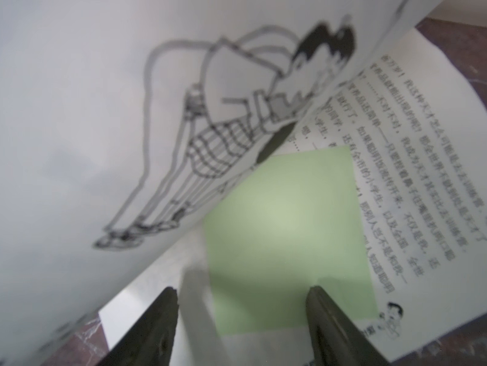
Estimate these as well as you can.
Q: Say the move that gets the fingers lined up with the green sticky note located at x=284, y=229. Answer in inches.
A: Right 0.8 inches / up 0.9 inches
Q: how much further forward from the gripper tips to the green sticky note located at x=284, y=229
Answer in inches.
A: 0.7 inches
